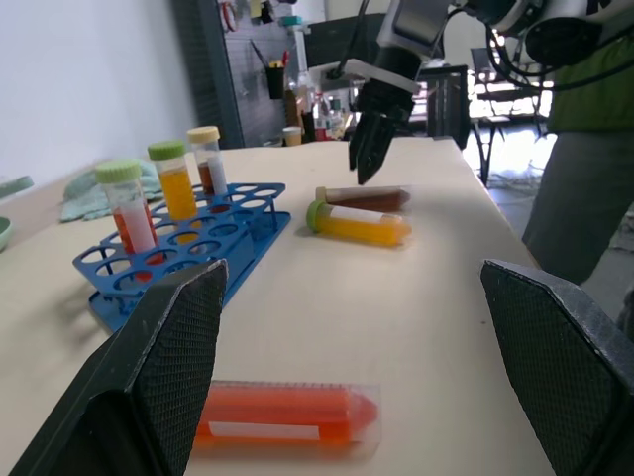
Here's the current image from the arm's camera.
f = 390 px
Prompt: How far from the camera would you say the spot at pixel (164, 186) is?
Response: 15 in from the camera.

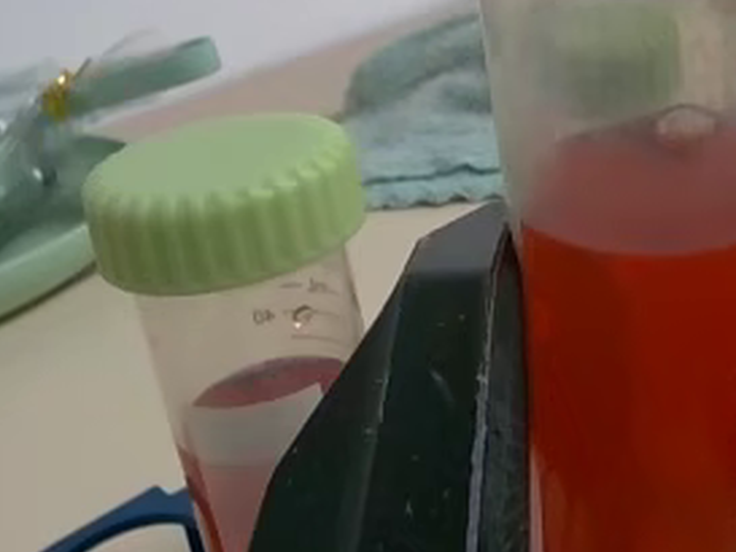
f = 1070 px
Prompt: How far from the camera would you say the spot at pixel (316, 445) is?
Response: 3 in from the camera.

